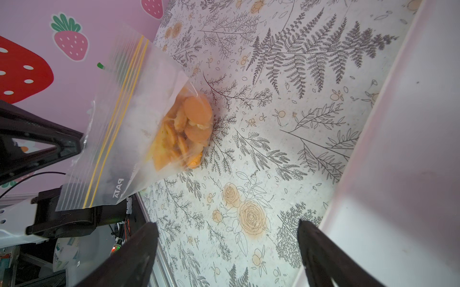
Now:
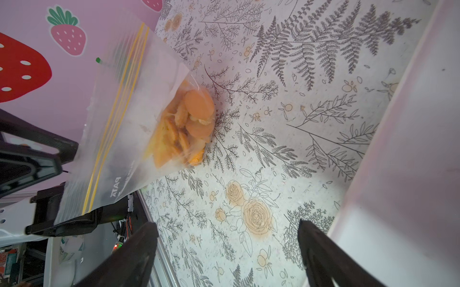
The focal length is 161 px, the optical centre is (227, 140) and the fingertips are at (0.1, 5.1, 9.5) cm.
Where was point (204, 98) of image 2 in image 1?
[203, 104]
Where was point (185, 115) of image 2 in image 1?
[184, 120]
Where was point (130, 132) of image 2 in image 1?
[131, 135]
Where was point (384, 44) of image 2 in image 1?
[367, 58]
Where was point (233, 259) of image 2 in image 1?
[229, 259]
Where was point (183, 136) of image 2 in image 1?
[182, 140]
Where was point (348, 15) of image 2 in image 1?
[335, 30]
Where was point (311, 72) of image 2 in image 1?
[302, 81]
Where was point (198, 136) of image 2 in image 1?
[197, 140]
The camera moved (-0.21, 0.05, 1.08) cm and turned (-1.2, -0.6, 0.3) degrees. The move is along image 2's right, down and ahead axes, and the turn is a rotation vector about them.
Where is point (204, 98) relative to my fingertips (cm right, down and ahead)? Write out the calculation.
Same point in image 1: (203, 104)
Lens distortion: small
With the camera's turn undone = (203, 104) rotated by (1.2, 0.6, -0.3) degrees = (204, 101)
Parallax in y = 101 − 98 = 3 px, too small to triangulate
Depth by eye ≈ 21.4 cm
Right of the camera ≈ -2.9 cm
Down from the camera ≈ -5.2 cm
Offset = (right, down, depth) − fingertips = (-2.9, -5.2, 21.4) − (0.1, 5.1, 9.5) = (-3.0, -10.3, 11.9) cm
Between the fingers? no
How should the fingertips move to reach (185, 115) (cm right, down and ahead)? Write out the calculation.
Same point in image 1: (184, 120)
Lens distortion: small
With the camera's turn undone = (184, 120) rotated by (1.2, 0.6, -0.3) degrees = (186, 117)
Parallax in y = 117 − 115 = 2 px, too small to triangulate
Depth by eye ≈ 21.2 cm
Right of the camera ≈ -5.5 cm
Down from the camera ≈ -3.0 cm
Offset = (right, down, depth) − fingertips = (-5.5, -3.0, 21.2) − (0.1, 5.1, 9.5) = (-5.6, -8.1, 11.7) cm
Between the fingers? no
